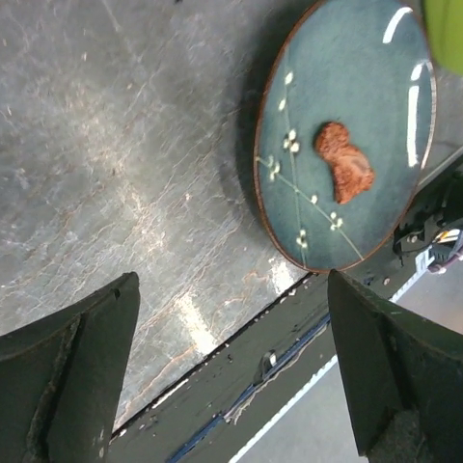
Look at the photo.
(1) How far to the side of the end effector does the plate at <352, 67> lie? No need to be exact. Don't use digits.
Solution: right: nine centimetres
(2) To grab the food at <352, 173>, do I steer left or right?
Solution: right
